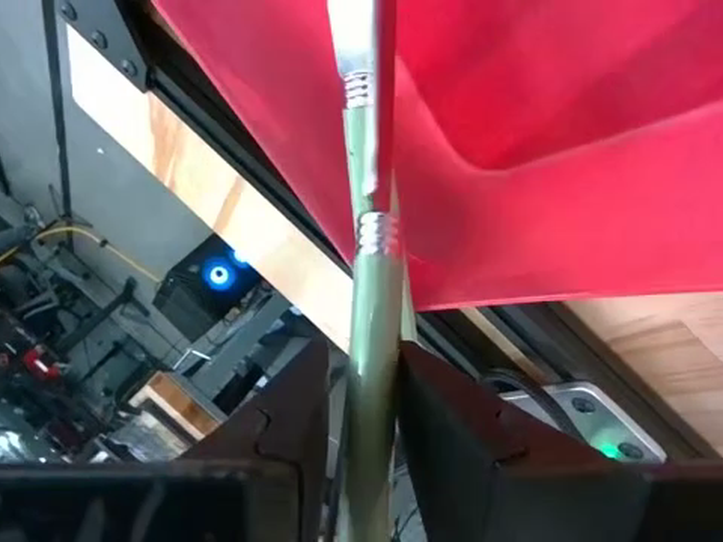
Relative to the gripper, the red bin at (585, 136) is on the right.
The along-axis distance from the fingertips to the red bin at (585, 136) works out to 67 mm.
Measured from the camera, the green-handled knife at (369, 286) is 92 mm away.
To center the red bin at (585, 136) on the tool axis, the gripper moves 76 mm to the right and 44 mm up.
